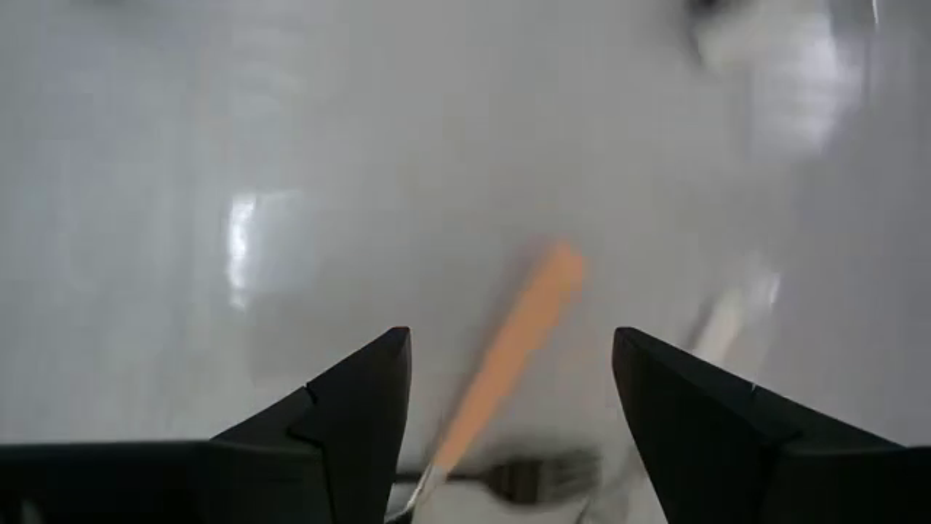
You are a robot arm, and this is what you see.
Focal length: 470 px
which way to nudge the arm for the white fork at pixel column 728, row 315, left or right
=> Right.
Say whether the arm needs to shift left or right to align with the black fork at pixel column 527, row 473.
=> Right.
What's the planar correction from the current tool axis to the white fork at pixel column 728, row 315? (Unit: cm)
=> 15.1 centimeters right; 7.3 centimeters down.
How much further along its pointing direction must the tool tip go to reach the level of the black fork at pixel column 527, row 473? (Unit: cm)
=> 10.4 centimeters.
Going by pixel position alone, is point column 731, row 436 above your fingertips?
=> No.
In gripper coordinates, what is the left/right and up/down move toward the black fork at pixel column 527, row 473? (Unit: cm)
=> 2.1 centimeters right; 13.6 centimeters down.
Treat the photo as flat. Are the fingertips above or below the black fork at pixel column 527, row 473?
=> Above.
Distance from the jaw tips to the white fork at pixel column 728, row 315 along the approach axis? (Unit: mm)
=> 170 millimeters.
